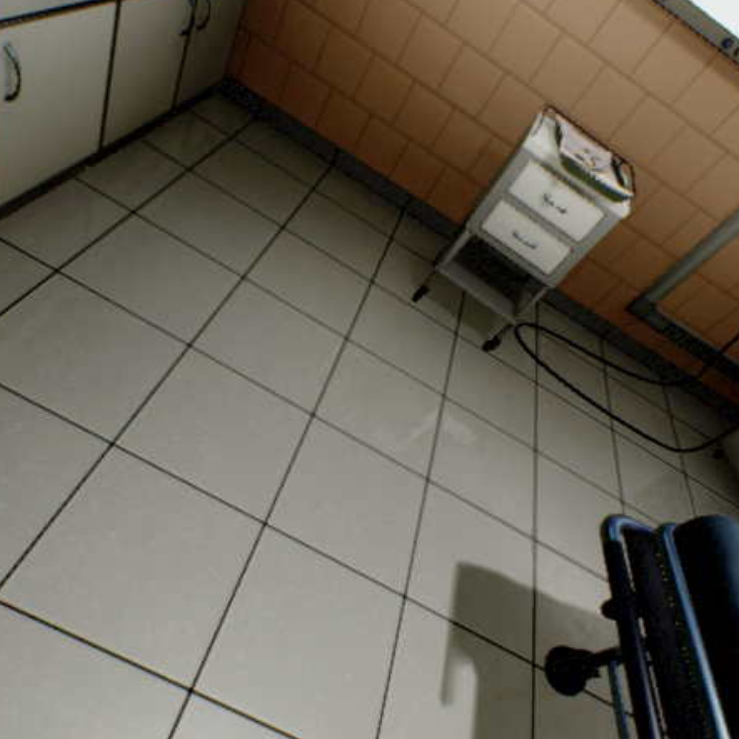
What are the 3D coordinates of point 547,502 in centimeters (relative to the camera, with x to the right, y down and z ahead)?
(75, 58, 227)

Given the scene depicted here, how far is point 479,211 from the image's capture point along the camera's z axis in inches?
96.5

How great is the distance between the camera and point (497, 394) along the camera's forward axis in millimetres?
2620

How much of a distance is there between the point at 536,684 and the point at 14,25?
241cm

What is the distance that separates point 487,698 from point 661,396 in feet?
8.49

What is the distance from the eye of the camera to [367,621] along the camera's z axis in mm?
1503

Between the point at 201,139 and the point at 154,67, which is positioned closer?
the point at 154,67

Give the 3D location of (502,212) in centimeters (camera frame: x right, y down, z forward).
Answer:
(56, -65, 242)

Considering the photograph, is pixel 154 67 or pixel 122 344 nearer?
pixel 122 344

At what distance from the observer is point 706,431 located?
350cm

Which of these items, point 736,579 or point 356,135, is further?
point 356,135

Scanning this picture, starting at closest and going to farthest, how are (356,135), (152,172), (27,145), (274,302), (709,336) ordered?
(27,145), (274,302), (152,172), (356,135), (709,336)

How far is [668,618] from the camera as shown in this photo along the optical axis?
46.0 inches

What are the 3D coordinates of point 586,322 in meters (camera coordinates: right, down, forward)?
(1.36, -0.27, 3.58)

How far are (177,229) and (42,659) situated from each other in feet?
5.58

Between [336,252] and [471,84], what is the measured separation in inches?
44.3

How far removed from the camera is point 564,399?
9.51 feet

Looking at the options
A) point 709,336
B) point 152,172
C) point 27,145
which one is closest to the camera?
point 27,145

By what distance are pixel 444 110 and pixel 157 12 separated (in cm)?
152

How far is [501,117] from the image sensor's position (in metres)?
3.03

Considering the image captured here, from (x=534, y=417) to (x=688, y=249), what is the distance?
56.5 inches

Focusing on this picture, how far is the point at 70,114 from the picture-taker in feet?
6.10

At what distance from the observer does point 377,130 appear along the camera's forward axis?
126 inches
